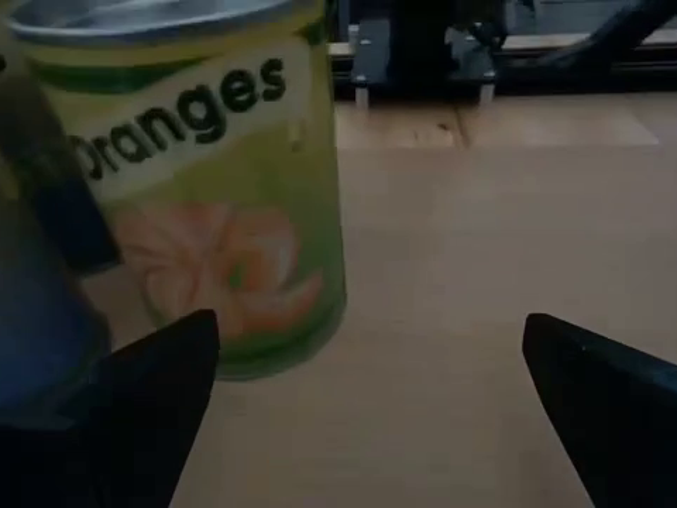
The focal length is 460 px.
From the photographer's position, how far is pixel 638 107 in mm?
374

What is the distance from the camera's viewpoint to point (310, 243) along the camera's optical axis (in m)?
0.125

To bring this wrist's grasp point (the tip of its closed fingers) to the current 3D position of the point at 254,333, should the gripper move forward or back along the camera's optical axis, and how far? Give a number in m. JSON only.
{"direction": "forward", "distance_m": 0.024}

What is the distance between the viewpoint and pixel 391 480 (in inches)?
4.57

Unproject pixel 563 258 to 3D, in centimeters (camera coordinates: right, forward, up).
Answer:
(8.6, 17.4, -0.2)

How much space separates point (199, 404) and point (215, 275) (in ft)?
0.115

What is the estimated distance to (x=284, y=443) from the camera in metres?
0.125

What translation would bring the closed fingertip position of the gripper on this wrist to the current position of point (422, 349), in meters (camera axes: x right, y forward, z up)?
(0.016, 0.037, -0.010)

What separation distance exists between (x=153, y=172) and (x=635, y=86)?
0.443m

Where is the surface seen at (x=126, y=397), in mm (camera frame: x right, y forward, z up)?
(-31, 67, -21)

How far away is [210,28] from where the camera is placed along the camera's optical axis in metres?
0.083

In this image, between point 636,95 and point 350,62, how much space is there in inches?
10.03

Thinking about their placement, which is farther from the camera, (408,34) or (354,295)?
(408,34)

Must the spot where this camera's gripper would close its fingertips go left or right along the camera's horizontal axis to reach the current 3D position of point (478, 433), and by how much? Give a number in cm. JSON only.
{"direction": "right", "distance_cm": 2.8}

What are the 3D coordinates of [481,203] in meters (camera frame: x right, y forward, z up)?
(0.064, 0.205, 0.023)

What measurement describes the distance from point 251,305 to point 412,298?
0.207 ft

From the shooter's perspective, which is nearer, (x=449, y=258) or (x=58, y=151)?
(x=58, y=151)

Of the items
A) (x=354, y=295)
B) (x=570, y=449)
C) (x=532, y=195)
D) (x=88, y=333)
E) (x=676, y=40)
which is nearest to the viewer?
(x=570, y=449)

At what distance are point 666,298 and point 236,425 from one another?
0.149 meters

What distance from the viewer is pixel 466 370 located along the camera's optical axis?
0.140 meters

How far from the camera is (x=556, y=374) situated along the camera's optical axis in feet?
0.309

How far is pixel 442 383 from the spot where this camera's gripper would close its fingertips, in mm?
39

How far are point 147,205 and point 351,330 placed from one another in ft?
0.259

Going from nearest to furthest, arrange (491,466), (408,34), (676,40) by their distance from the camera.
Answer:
(491,466), (408,34), (676,40)

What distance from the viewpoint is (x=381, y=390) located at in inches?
5.36

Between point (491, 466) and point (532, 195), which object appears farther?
point (532, 195)

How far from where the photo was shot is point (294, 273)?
126 millimetres
